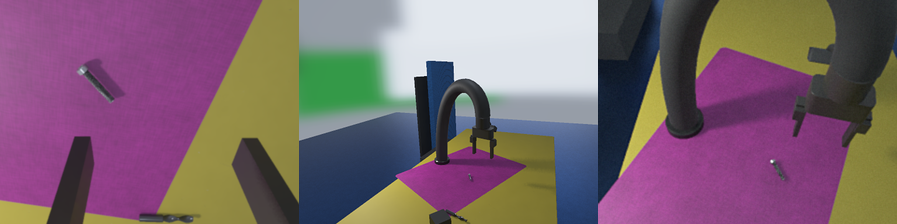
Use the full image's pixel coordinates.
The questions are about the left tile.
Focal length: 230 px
[INFO] closer one (point <142, 13>, point <131, 115>): point <142, 13>
[INFO] camera depth of the bolt located at <95, 82>: 0.23 m
[INFO] point <225, 43> range from camera: 0.22 m
[INFO] point <88, 111> or point <153, 195> farther away: point <153, 195>
[INFO] deeper of point <281, 101> and point <185, 32>: point <281, 101>
